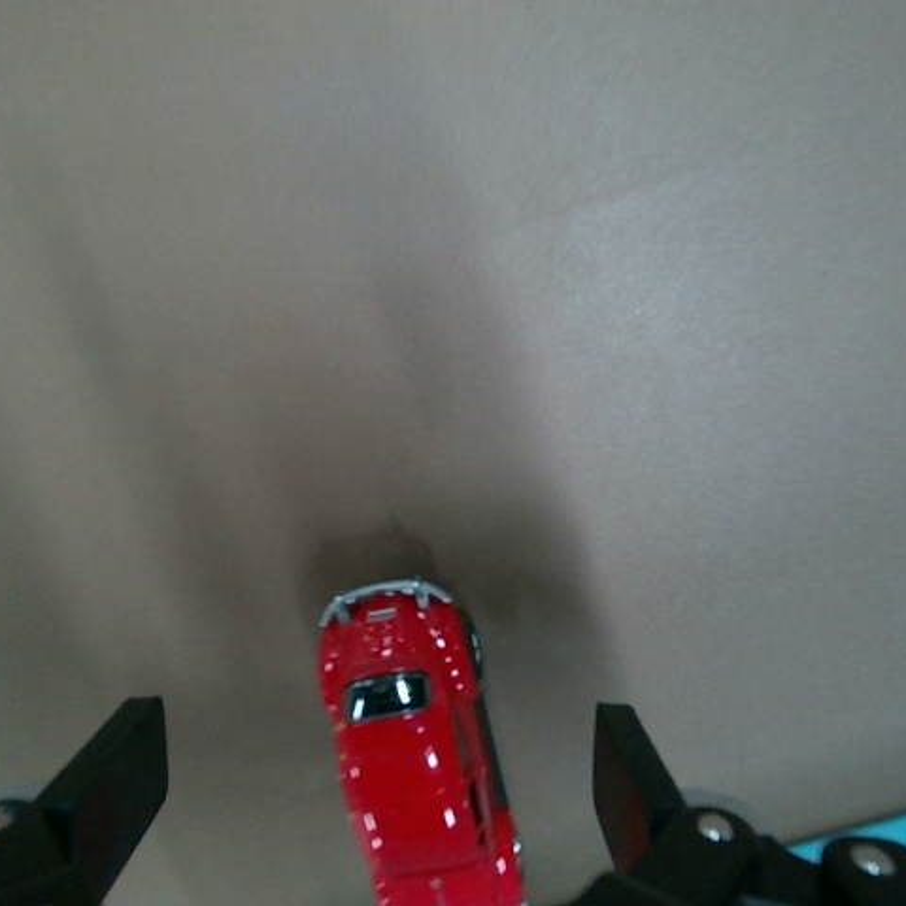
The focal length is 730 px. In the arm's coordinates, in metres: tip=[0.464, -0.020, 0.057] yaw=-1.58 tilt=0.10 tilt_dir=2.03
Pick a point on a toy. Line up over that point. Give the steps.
Toy: at (419, 774)
Where the gripper would land: (401, 669)
Offset right in the image ≈ 0.005 m
Offset up in the image ≈ -0.025 m
Image right, in the arm's axes = (cos(yaw), sin(yaw)) = (cos(-1.58), sin(-1.58)) = (-0.009, -1.000)
Image up, in the arm's axes = (-sin(yaw), cos(yaw)) = (1.000, -0.009)
Move = offset right * image right + offset up * image up = 0.005 * (-0.009, -1.000) + (-0.025) * (1.000, -0.009) = (-0.025, -0.005) m
New position = tip + move = (0.464, -0.020) + (-0.025, -0.005) = (0.439, -0.025) m
Length of the move = sqrt((-0.025)^2 + (-0.005)^2) = 0.025 m
Lined up already (within 0.02 m)? 0.025 >= 0.02, so no
